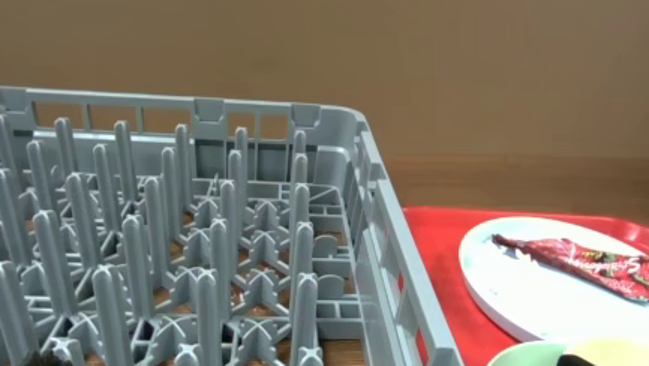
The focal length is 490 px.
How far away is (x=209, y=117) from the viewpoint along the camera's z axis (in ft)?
1.571

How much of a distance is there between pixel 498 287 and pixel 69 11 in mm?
522

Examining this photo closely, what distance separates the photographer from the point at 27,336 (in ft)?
0.838

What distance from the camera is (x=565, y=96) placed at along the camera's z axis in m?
0.659

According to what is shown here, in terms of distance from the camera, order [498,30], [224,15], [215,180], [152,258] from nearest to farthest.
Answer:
[152,258] → [215,180] → [224,15] → [498,30]

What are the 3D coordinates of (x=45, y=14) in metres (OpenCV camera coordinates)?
(-0.306, -0.185, 0.533)

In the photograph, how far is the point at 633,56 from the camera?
64.6 cm

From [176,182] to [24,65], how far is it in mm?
297

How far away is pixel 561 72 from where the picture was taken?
642mm

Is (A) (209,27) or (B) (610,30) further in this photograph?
(B) (610,30)

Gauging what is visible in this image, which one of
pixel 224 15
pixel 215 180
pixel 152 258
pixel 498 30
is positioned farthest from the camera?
pixel 498 30

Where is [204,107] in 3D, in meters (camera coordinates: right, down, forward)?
(-0.117, -0.073, 0.474)

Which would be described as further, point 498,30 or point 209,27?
point 498,30

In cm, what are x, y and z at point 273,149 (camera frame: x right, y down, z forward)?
(-5.2, -3.4, 49.8)

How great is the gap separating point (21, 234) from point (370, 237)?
25.5 cm

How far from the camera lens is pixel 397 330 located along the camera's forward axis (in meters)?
0.264

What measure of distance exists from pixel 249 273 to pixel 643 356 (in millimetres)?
265

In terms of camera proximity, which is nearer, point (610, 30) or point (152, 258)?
point (152, 258)

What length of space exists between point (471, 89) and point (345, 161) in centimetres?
24.1

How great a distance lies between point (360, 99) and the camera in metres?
0.621

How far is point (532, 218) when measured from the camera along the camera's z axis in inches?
19.43

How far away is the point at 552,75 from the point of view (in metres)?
0.643

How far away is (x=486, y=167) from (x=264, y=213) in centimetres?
33.8
